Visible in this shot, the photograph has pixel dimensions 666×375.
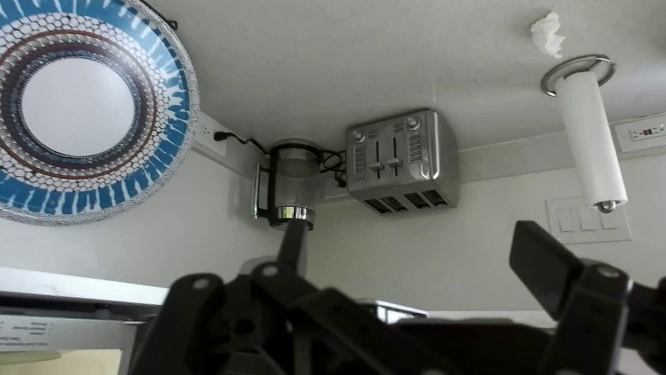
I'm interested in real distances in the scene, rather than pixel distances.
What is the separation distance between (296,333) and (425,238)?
1147 millimetres

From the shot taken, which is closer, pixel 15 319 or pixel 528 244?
pixel 528 244

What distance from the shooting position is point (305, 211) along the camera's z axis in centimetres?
116.1

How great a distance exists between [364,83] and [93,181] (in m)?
0.604

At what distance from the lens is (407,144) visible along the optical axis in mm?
1013

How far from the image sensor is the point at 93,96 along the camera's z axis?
2.278 ft

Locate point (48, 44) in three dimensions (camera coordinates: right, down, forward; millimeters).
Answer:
(-464, -232, 616)

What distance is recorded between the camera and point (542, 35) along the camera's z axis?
71.5 centimetres

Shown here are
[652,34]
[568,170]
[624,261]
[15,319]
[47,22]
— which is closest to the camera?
[15,319]

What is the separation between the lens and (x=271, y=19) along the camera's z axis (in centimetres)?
72.0

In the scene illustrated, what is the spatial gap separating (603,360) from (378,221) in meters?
1.220

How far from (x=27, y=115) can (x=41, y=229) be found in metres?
0.202

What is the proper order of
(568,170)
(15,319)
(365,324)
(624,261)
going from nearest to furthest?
(365,324), (15,319), (624,261), (568,170)

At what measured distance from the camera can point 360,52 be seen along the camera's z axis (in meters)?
0.799

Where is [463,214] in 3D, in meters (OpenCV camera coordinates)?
(0.392, 0.080, 1.169)

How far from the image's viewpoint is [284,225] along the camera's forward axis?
1.150 meters

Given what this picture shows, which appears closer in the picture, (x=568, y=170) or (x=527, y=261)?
(x=527, y=261)

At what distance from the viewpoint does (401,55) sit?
0.806 meters

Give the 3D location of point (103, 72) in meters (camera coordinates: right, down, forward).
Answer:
(-0.427, -0.213, 0.701)

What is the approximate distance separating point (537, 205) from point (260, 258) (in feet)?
2.733

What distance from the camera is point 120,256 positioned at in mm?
800

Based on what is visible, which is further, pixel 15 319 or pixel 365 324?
pixel 15 319

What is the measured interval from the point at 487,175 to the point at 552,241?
1.110 metres
